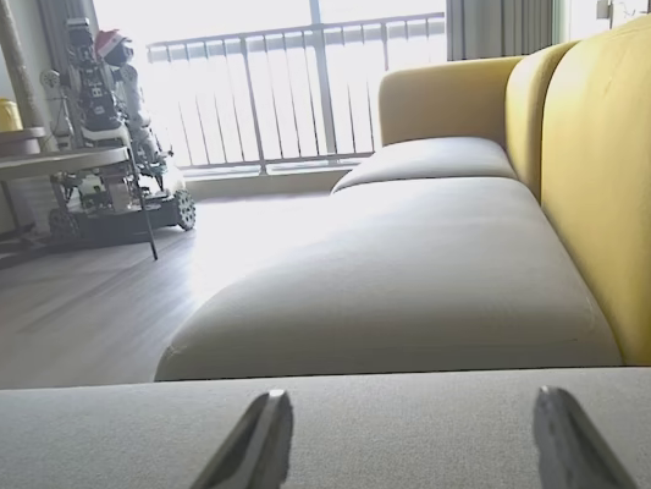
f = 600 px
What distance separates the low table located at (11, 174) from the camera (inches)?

About 88.9 inches

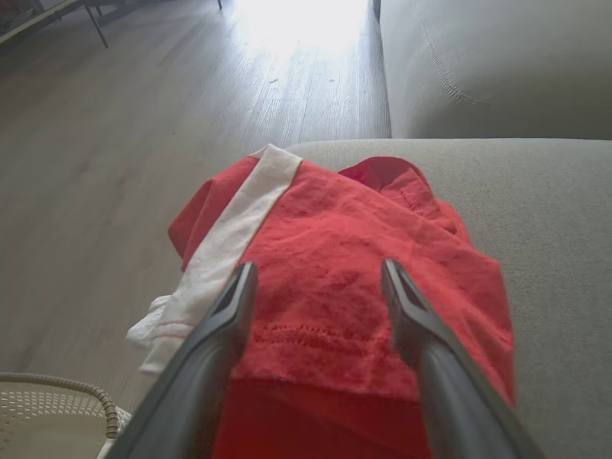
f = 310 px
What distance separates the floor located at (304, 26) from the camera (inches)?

About 57.9 inches

